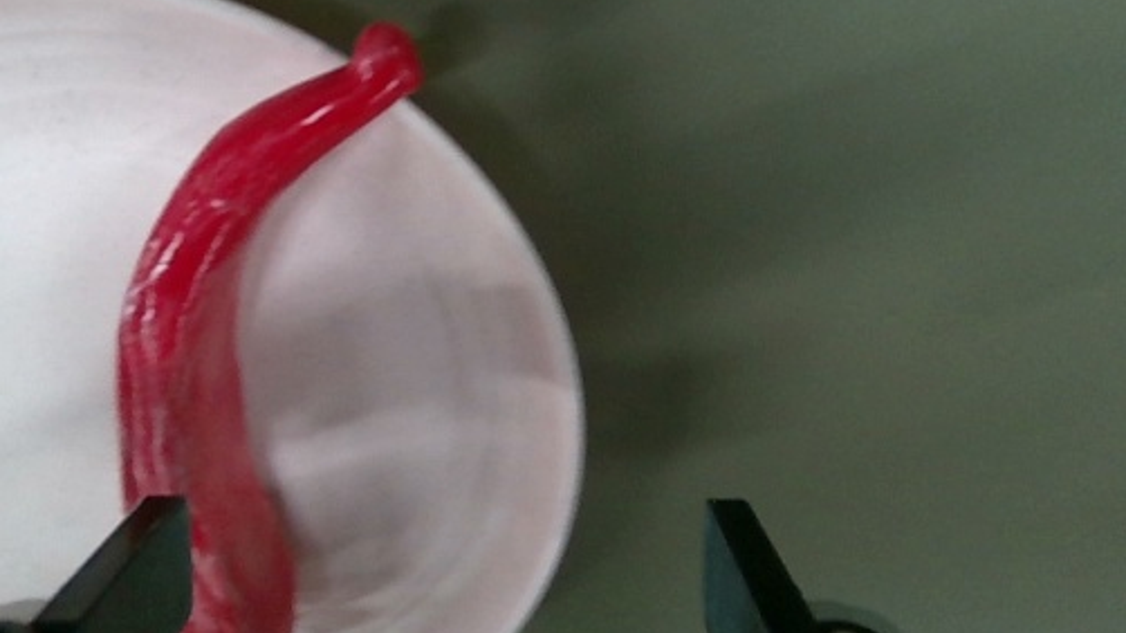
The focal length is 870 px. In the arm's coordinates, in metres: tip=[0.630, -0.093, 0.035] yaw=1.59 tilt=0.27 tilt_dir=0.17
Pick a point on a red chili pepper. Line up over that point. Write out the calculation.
Red chili pepper: at (180, 387)
Where the gripper would land: (452, 409)
Error right in the image ≈ -0.054 m
Error up in the image ≈ 0.019 m
Image right, in the arm's axes = (cos(yaw), sin(yaw)) = (cos(1.59), sin(1.59)) = (-0.019, 1.000)
Image up, in the arm's axes = (-sin(yaw), cos(yaw)) = (-1.000, -0.019)
Move = error right × image right + error up × image up = -0.054 × (-0.019, 1.000) + 0.019 × (-1.000, -0.019) = (-0.018, -0.054) m
New position = tip + move = (0.630, -0.093) + (-0.018, -0.054) = (0.612, -0.147) m
Length of the move = √((-0.018)² + (-0.054)²) = 0.057 m
Lined up before the move (within 0.02 m)? 0.057 ≥ 0.02, so no
